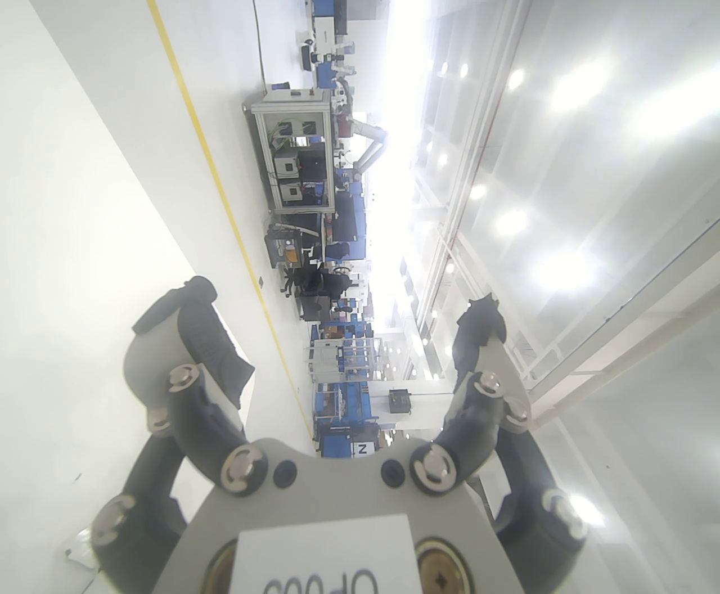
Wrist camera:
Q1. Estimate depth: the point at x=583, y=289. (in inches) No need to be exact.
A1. 134 in

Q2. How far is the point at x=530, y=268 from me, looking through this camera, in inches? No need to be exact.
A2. 161 in

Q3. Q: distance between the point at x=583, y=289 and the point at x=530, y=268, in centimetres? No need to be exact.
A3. 82 cm

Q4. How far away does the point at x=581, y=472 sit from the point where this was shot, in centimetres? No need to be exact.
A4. 416 cm

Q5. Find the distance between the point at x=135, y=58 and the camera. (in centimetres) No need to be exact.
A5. 131 cm

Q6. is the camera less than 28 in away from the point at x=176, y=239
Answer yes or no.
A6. no

